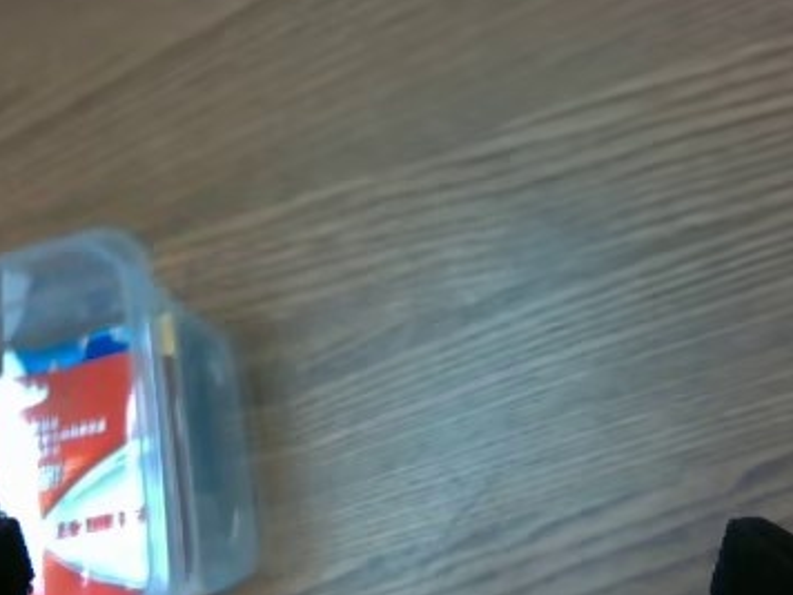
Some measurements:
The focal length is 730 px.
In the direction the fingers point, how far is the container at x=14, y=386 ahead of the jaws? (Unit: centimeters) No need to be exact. Still 17 cm.
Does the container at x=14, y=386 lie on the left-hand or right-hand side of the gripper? Left, I think.
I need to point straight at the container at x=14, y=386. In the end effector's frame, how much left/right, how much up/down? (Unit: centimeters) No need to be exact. It's 14 cm to the left and 8 cm down.
